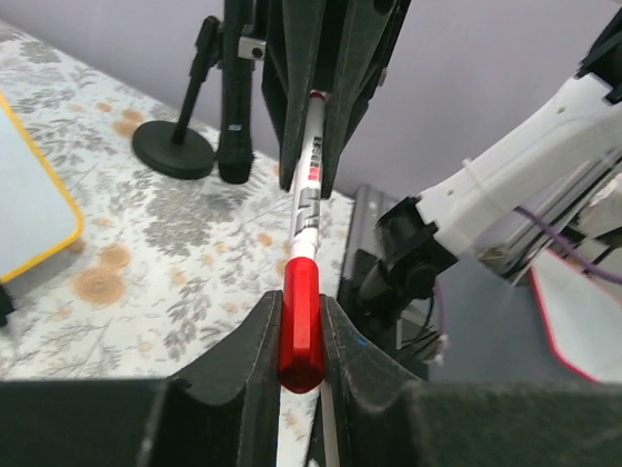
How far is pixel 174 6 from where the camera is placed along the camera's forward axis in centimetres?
65.9

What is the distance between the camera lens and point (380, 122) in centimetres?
71.0

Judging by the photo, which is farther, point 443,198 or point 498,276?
point 498,276

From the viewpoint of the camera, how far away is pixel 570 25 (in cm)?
58.8

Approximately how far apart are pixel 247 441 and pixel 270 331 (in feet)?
0.154

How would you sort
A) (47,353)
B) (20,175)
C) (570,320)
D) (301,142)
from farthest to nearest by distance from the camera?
(570,320), (20,175), (47,353), (301,142)

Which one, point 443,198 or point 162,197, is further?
point 162,197

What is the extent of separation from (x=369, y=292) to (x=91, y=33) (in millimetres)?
606

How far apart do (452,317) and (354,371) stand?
0.579 m

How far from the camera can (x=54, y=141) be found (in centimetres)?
52.3

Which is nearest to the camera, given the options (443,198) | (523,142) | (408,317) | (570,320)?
(523,142)

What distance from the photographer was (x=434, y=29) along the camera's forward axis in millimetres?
617

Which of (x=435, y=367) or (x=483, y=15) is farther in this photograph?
(x=483, y=15)

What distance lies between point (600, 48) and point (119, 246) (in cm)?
48.9

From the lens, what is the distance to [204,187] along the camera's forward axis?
58.7 cm

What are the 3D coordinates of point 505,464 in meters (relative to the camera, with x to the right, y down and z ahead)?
(0.013, 0.016, 0.029)

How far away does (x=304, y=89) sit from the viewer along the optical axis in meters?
0.179

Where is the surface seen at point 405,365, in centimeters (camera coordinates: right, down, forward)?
(11.1, 15.5, 50.7)

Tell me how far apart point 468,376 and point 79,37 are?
780 millimetres

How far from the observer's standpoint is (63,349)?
13.73 inches

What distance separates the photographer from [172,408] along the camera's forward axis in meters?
0.038

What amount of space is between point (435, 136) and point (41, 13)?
0.662 metres

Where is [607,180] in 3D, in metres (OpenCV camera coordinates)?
(0.453, -0.081, 0.669)
